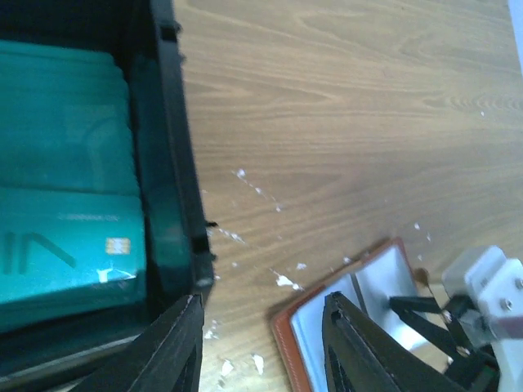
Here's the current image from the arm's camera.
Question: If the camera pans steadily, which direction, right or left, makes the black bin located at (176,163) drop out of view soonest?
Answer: right

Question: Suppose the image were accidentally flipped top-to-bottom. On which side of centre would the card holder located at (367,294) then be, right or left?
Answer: right

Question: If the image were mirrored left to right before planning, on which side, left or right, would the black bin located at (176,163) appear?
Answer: right

